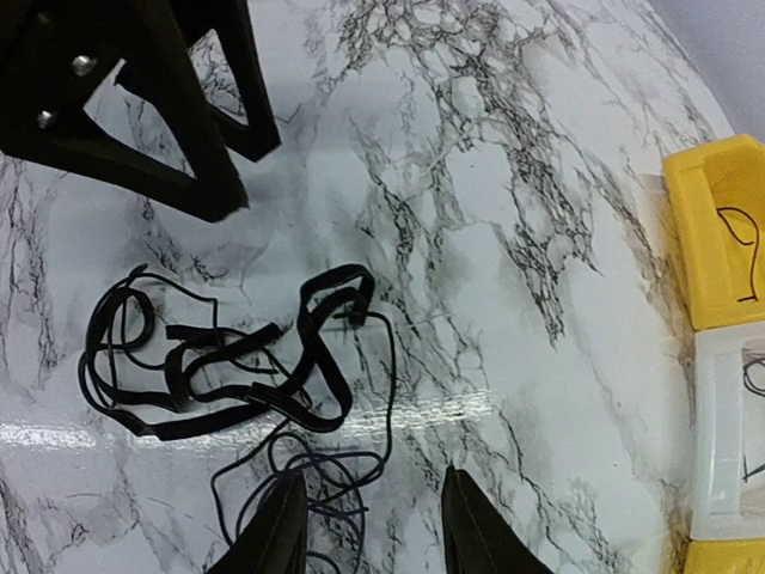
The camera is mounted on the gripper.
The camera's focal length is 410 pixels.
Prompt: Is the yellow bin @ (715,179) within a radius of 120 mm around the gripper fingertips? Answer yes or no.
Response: No.

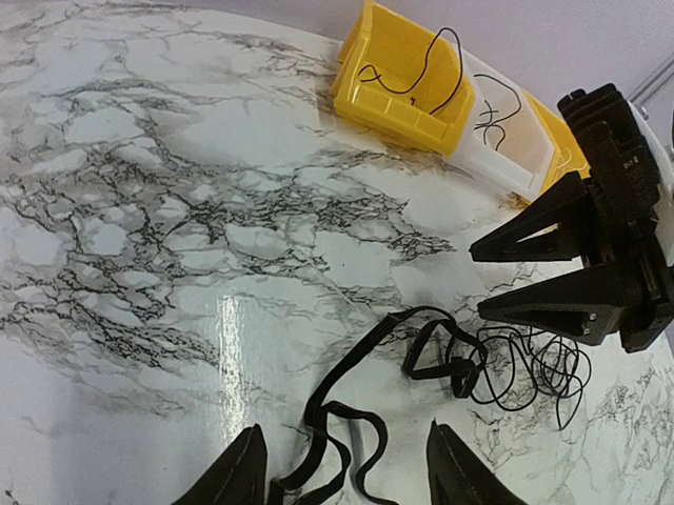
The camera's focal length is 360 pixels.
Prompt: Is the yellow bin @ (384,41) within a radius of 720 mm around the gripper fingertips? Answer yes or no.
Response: Yes.

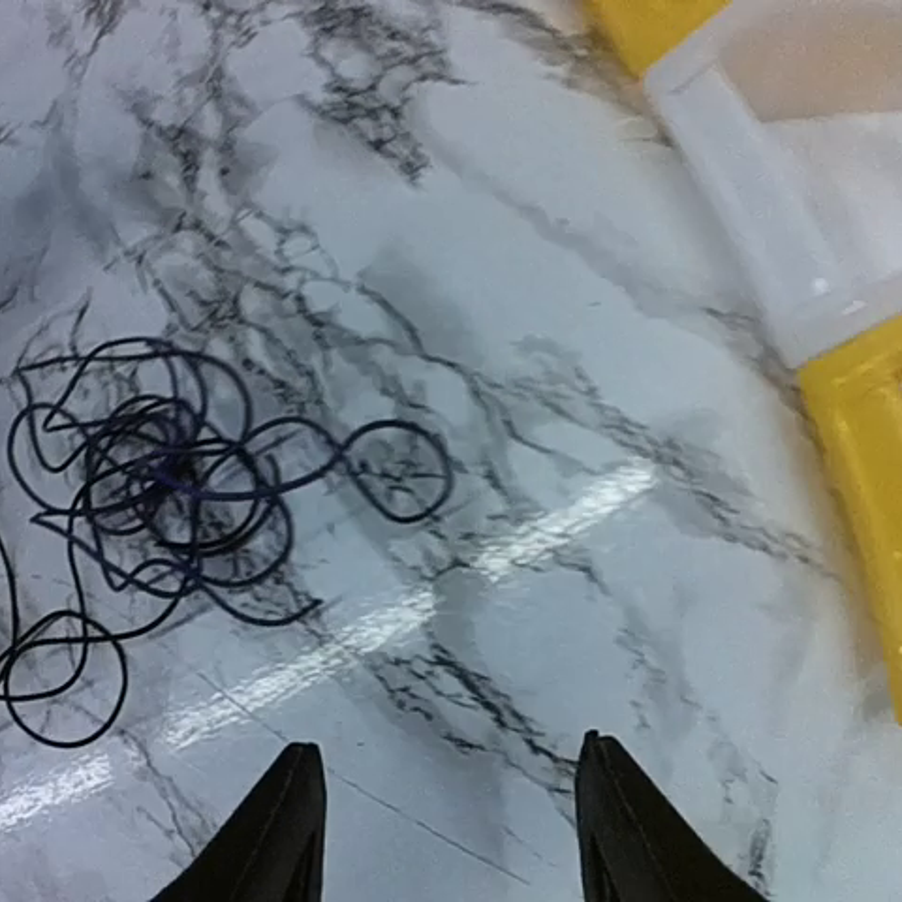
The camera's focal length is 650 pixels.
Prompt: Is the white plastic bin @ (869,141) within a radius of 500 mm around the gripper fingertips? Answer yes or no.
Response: Yes.

